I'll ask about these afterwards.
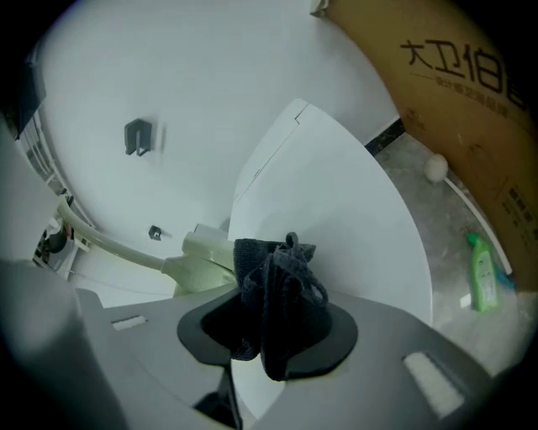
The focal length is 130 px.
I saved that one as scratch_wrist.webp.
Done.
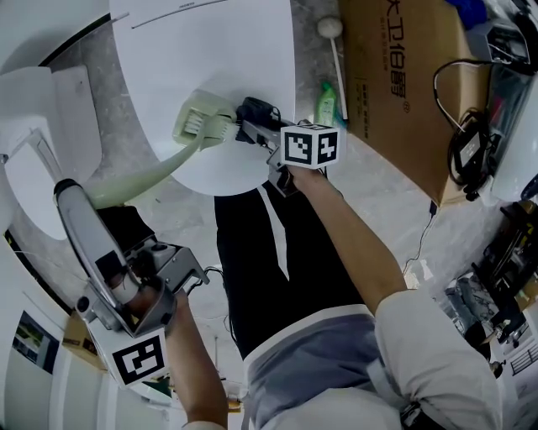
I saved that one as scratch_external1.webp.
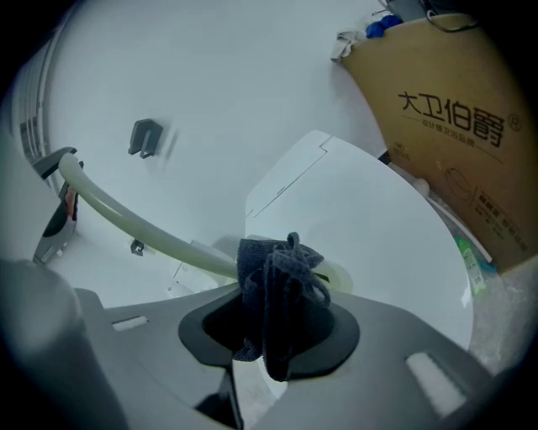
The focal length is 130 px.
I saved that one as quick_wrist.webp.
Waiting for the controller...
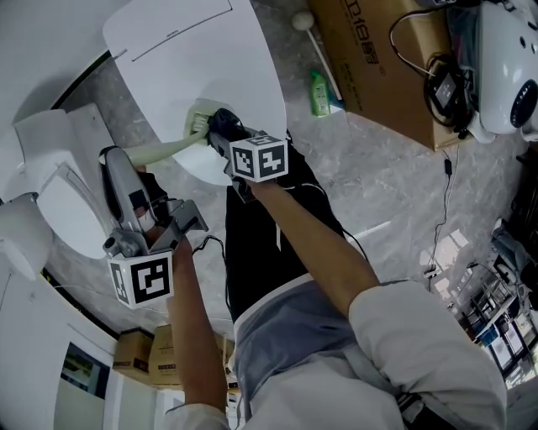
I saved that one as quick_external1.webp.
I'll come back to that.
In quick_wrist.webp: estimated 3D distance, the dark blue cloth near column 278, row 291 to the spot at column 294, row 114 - 610 mm
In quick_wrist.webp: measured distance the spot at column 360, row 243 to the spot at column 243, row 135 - 570 mm
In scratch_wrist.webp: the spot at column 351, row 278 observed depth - 79 mm
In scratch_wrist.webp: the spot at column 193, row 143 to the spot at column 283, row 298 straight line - 704 mm
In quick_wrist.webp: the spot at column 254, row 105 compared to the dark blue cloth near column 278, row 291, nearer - the dark blue cloth near column 278, row 291
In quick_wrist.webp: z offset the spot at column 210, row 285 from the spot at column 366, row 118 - 262 mm
